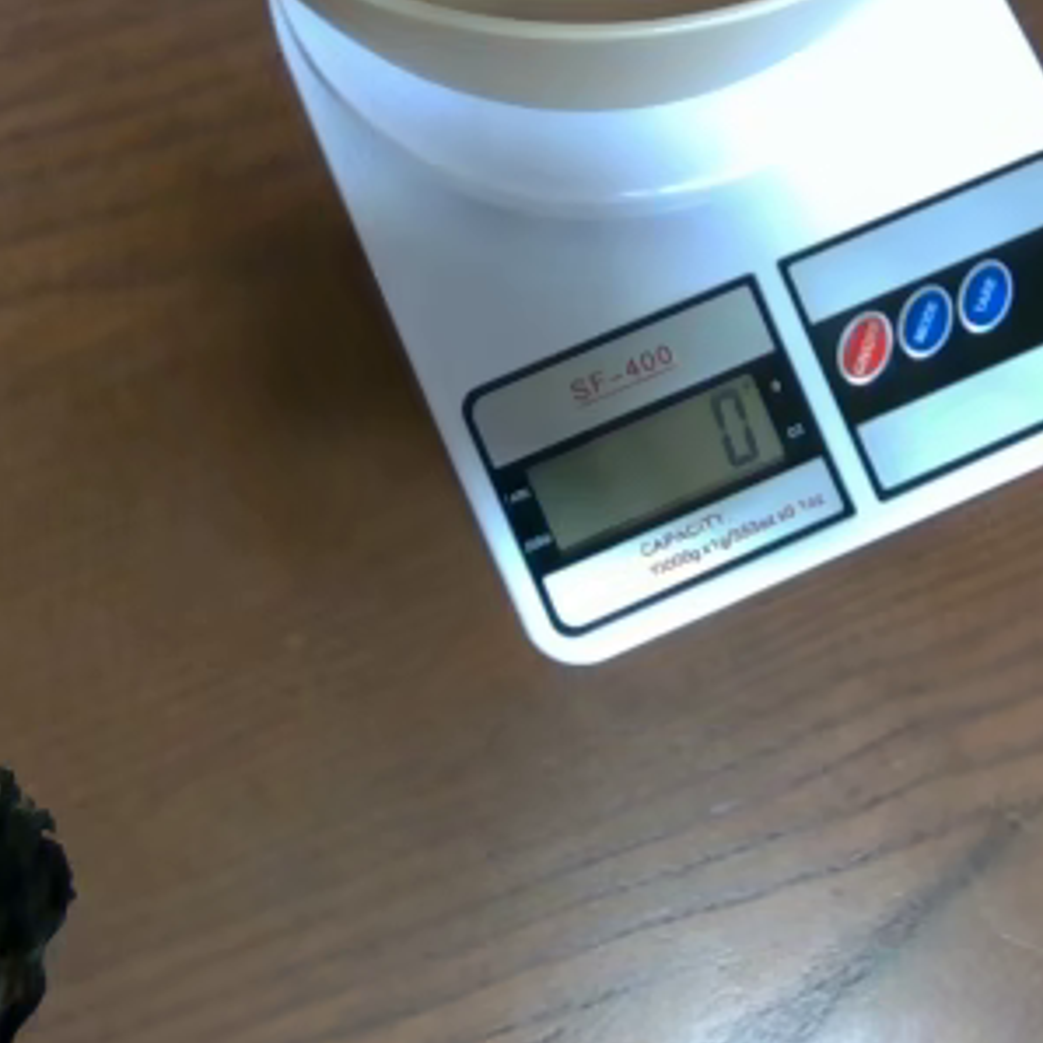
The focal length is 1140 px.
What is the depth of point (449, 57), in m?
0.174
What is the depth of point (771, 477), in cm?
23.9
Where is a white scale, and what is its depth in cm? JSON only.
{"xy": [775, 306], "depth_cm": 24.0}
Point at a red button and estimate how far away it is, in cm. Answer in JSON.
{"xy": [866, 341], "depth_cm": 24.1}
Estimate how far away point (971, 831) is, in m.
0.243
